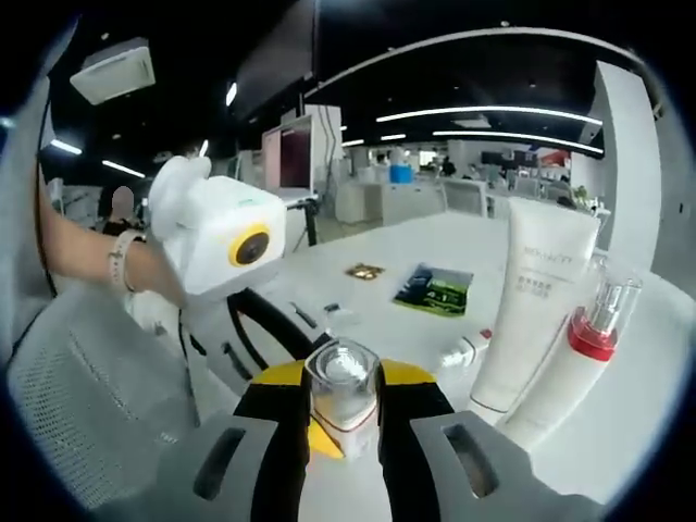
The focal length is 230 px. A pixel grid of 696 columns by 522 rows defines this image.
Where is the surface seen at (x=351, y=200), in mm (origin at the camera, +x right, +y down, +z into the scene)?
(126, -984, 3600)

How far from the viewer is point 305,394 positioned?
78 millimetres

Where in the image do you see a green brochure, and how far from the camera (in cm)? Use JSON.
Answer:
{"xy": [435, 288], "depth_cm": 37.7}

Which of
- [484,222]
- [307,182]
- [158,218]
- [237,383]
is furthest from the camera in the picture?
[484,222]

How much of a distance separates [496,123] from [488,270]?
5457 mm

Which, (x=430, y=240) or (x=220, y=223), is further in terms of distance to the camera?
(x=430, y=240)

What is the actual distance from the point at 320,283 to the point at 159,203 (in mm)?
358

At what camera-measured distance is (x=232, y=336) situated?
0.406ft

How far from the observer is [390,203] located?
114.98 inches

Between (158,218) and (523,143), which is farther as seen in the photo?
(523,143)

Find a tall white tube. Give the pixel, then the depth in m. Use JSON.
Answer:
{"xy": [533, 305], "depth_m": 0.100}

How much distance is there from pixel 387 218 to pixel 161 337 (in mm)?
2996

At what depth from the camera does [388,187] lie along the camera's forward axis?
2.868m

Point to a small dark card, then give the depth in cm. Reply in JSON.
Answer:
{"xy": [365, 271], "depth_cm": 46.9}

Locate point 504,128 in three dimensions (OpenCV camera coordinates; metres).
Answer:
(3.553, -2.961, 3.550)

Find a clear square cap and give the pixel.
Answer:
[344, 394]

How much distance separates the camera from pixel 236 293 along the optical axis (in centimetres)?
14.6

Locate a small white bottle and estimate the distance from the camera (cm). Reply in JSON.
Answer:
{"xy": [462, 353], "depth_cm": 20.6}

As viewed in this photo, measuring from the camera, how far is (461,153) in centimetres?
440.8

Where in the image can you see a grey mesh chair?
(87, 401)

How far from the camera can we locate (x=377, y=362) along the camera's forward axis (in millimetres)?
99

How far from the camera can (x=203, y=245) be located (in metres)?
0.095

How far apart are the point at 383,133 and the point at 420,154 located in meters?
0.980
